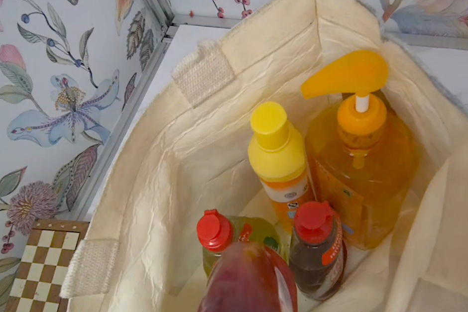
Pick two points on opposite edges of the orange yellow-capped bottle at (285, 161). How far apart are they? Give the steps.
Real size ≈ 4.3 cm
Endpoints: (257, 176), (304, 152)
Apparent size = √((304 − 257)² + (176 − 152)²) = 53 px
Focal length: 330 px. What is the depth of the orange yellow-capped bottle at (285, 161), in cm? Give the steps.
Distance = focal length × real size ÷ apparent size = 330 × 4.3 ÷ 53 = 26.8 cm
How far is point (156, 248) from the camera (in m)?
0.283
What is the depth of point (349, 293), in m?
0.385
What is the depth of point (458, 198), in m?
0.186
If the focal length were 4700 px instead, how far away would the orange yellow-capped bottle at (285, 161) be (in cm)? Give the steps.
Distance = focal length × real size ÷ apparent size = 4700 × 4.3 ÷ 53 = 381.3 cm
